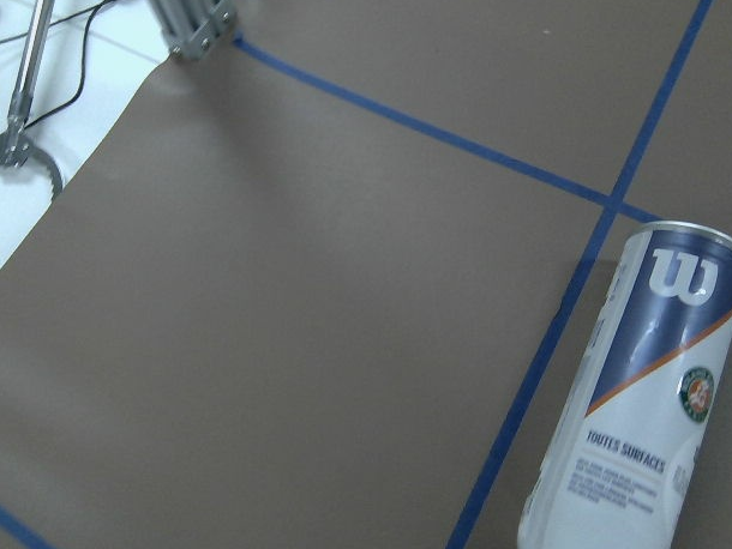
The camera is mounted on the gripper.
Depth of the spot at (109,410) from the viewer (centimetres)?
39.4
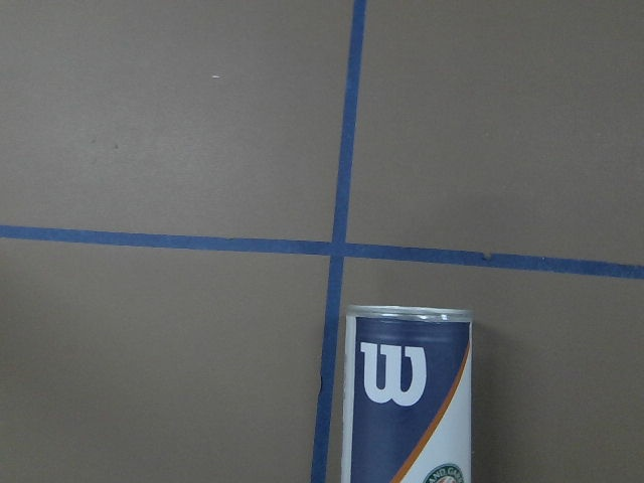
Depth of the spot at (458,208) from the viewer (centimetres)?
29.9
